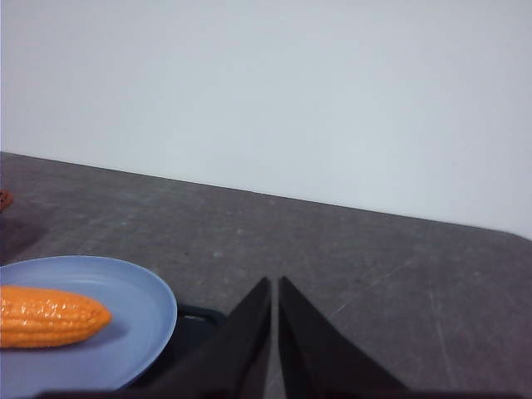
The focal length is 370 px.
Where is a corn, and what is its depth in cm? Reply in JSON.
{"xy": [50, 316], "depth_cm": 29.3}
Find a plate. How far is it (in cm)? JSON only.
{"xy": [142, 319], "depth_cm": 35.0}
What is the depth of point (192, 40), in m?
0.67
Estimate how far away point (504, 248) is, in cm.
64.5
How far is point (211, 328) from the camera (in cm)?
36.1
